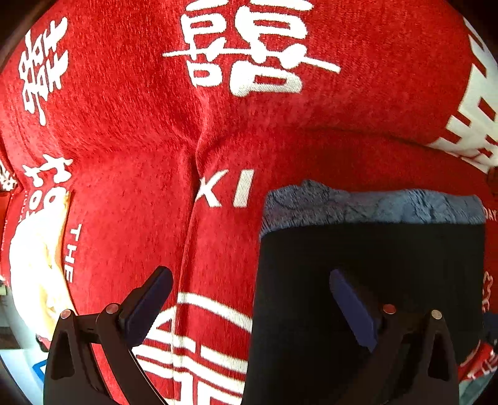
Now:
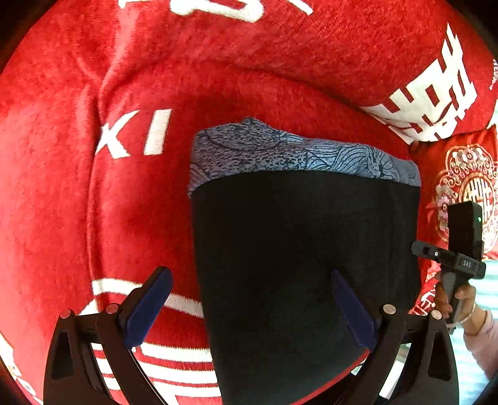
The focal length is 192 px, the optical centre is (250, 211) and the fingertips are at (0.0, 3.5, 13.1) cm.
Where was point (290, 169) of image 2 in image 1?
[331, 223]
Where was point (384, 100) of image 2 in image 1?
[442, 133]
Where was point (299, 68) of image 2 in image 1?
[354, 123]
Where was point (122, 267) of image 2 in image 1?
[205, 287]
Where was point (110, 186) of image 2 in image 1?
[205, 226]
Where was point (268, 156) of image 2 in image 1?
[313, 213]
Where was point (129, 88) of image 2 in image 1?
[219, 150]
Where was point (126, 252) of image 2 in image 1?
[211, 277]
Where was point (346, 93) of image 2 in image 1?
[404, 136]
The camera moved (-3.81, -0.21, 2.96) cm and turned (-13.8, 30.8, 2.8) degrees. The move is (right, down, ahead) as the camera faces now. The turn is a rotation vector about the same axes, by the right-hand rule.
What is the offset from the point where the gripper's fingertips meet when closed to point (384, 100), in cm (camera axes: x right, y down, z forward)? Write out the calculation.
Match in image 1: (442, 133)
Lens distortion: too large to triangulate
Depth ≈ 17.9 cm
Right of the camera ≈ 17.9 cm
Down from the camera ≈ -14.9 cm
Offset = (right, down, depth) - fingertips = (17.9, -14.9, 17.9) - (0.0, 3.5, 13.1) = (17.9, -18.4, 4.8) cm
Is that point where the fingertips would close? no
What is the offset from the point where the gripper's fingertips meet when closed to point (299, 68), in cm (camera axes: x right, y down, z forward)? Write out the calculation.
Match in image 1: (354, 123)
Lens distortion: too large to triangulate
Depth ≈ 15.3 cm
Right of the camera ≈ 5.0 cm
Down from the camera ≈ -14.7 cm
Offset = (right, down, depth) - fingertips = (5.0, -14.7, 15.3) - (0.0, 3.5, 13.1) = (5.0, -18.2, 2.2) cm
Is that point where the fingertips would close? no
